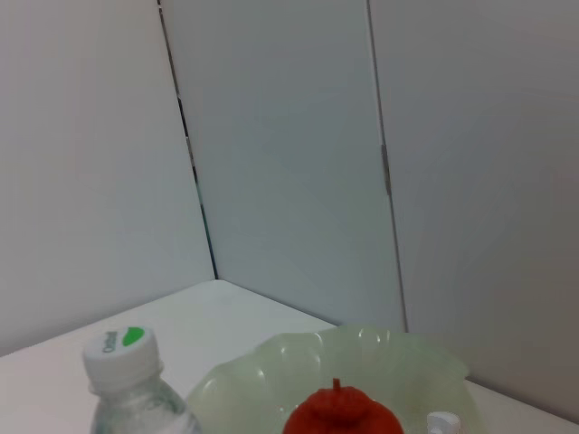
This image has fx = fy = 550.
how much farther is the spot at <109, 143> compared to the bottle cap at pixel <120, 355>
Answer:
Approx. 52.9 cm
Estimate the camera's range to the spot at <329, 95>.
Answer:
Approx. 54.7 cm
